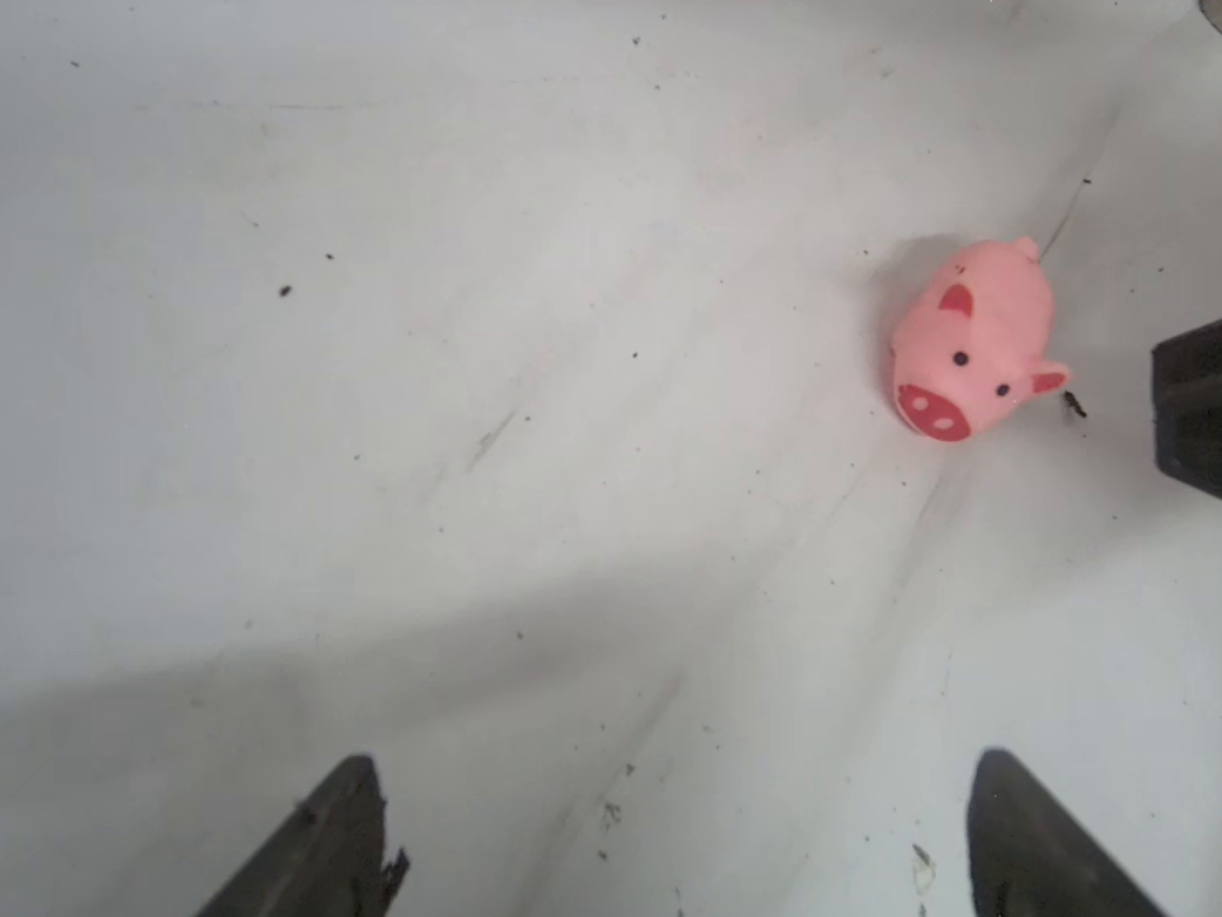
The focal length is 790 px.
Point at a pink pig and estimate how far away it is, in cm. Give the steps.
Position in the image: (969, 339)
Opposite edges: (893, 365), (1054, 315)
Size in pixels = sqrt((1054 - 893)**2 + (365 - 315)**2) = 169 px
Physical size ~ 3.8 cm
Depth = focal length * physical size / size in pixels = 790 * 3.8 / 169 = 17.8 cm
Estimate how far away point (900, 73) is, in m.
0.237
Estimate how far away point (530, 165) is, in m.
0.172
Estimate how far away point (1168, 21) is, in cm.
32.4
